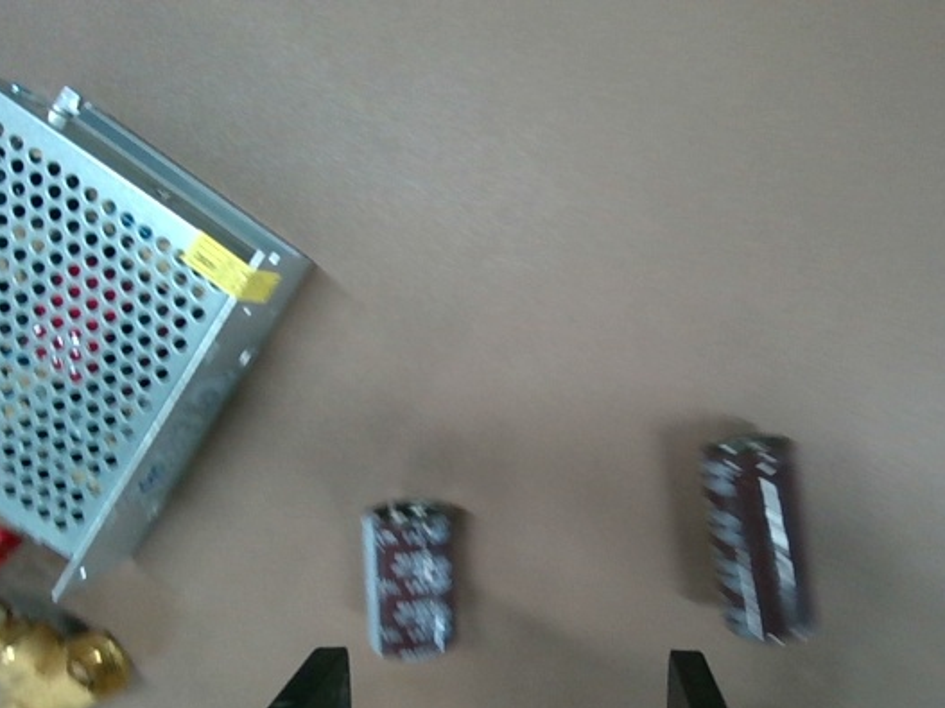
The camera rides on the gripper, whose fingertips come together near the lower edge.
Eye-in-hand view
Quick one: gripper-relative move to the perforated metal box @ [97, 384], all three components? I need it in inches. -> 5.1 in left, 2.9 in up, 2.1 in forward
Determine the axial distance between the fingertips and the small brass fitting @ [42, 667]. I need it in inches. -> ~2.8 in
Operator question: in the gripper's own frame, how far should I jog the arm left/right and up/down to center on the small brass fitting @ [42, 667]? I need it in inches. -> 6.5 in left, 0.9 in down
